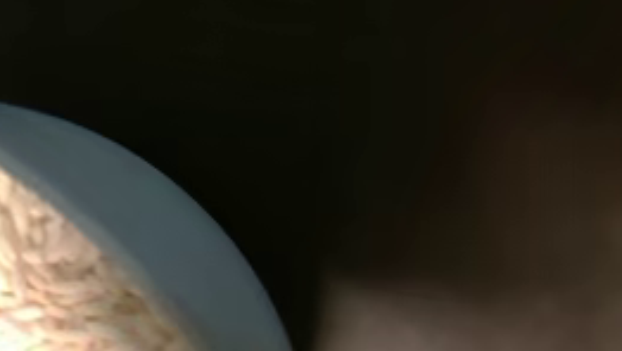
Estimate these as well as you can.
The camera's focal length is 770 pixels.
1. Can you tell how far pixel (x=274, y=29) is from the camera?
12.3 cm
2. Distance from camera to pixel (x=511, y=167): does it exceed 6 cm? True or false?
true
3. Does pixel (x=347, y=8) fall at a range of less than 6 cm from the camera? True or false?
false
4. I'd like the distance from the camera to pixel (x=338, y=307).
13.0 cm
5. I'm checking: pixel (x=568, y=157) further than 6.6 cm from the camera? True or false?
true
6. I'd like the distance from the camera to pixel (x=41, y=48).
12.6 cm
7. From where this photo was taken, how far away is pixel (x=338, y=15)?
12.2 cm
